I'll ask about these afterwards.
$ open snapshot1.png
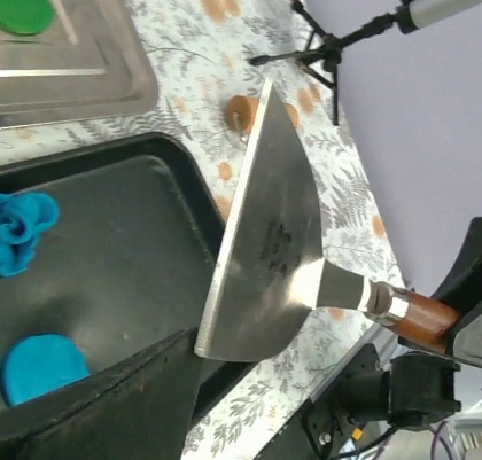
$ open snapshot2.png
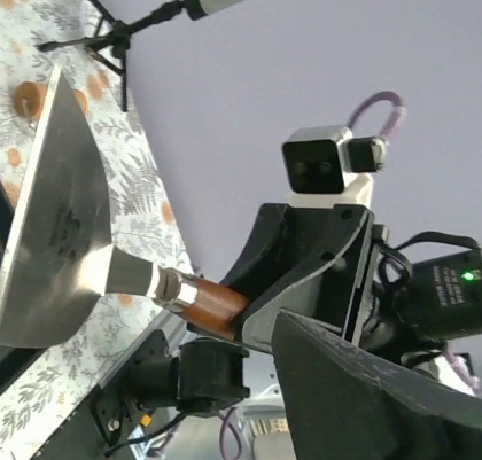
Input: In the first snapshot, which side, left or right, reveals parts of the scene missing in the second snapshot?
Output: Left
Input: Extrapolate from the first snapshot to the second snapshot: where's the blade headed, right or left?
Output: Left
